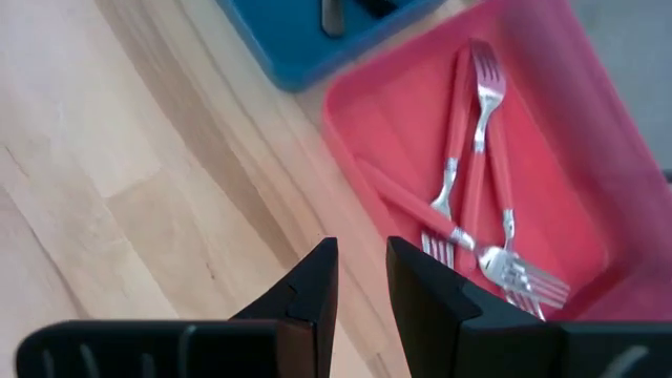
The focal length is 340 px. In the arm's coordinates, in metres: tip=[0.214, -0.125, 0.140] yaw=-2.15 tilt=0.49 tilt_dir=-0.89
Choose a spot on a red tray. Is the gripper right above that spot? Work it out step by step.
Red tray: pixel (588, 137)
Going straight down, the gripper lands at: (317, 235)
Gap right in the image: about 0.211 m
Gap up in the image: about 0.078 m
Image right, in the arm's axes = (cos(yaw), sin(yaw)) = (cos(-2.15), sin(-2.15)) = (-0.547, -0.837)
Image up, in the arm's axes = (-sin(yaw), cos(yaw)) = (0.837, -0.547)
Move = gap right * image right + gap up * image up = 0.211 * (-0.547, -0.837) + 0.078 * (0.837, -0.547) = (-0.050, -0.219) m
New position = tip + move = (0.214, -0.125) + (-0.050, -0.219) = (0.164, -0.344) m
Distance to move = sqrt((-0.050)^2 + (-0.219)^2) = 0.225 m
Lined up (within 0.02 m)? 0.225 >= 0.02, so no
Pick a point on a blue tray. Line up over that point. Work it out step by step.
Blue tray: pixel (305, 47)
Going straight down, the gripper lands at: (317, 235)
Gap right in the image: about -0.012 m
Gap up in the image: about 0.145 m
Image right, in the arm's axes = (cos(yaw), sin(yaw)) = (cos(-2.15), sin(-2.15)) = (-0.547, -0.837)
Image up, in the arm's axes = (-sin(yaw), cos(yaw)) = (0.837, -0.547)
Move = gap right * image right + gap up * image up = -0.012 * (-0.547, -0.837) + 0.145 * (0.837, -0.547) = (0.128, -0.069) m
New position = tip + move = (0.214, -0.125) + (0.128, -0.069) = (0.342, -0.194) m
Distance to move = sqrt(0.128^2 + (-0.069)^2) = 0.145 m
Lined up before the move (within 0.02 m)? 0.145 >= 0.02, so no
